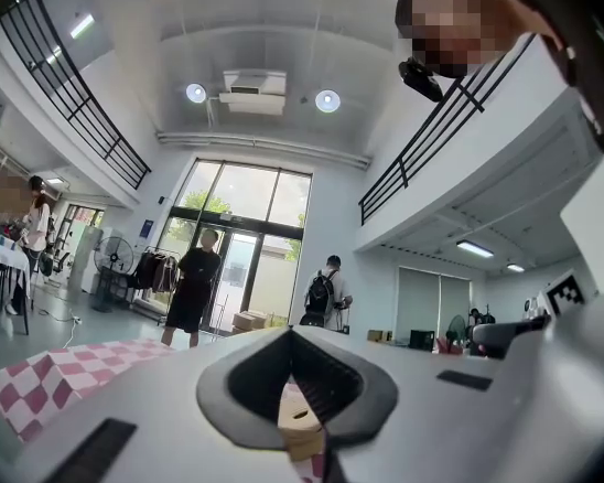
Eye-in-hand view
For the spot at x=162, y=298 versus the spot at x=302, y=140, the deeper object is the spot at x=302, y=140.
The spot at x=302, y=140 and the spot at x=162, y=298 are 5.50m apart.
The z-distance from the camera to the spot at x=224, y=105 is 3.63m.
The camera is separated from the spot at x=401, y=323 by 3.32m.
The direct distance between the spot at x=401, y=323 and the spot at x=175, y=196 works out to 6.44m.
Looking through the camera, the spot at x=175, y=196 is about 3.65m away.
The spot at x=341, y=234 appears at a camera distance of 3.74m.
